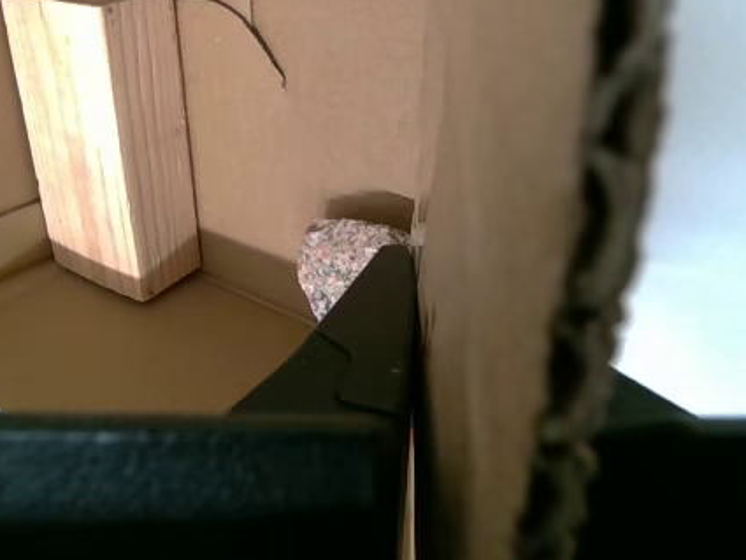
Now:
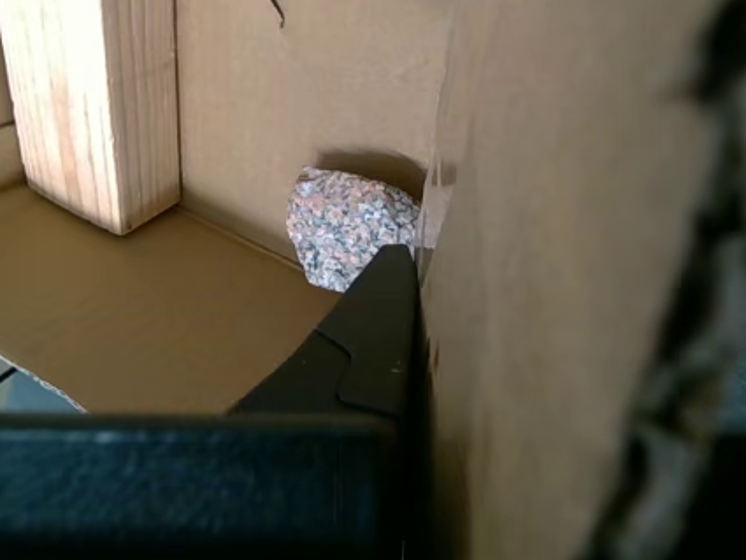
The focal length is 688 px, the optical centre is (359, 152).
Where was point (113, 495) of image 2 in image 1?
on the gripper
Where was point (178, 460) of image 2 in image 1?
on the gripper
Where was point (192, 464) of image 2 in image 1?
on the gripper
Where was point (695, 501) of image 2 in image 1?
on the gripper
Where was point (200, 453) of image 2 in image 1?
on the gripper
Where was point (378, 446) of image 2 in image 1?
on the gripper
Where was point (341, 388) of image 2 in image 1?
on the gripper
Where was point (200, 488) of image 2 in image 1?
on the gripper
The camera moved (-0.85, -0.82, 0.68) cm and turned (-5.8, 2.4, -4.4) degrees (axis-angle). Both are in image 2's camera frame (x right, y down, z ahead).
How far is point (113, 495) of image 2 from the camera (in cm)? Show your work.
Match in image 1: it moves with the camera, so can't triangulate
Depth ≈ 3.6 cm
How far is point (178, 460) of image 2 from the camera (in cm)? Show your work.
Match in image 1: it moves with the camera, so can't triangulate
Depth ≈ 3.5 cm
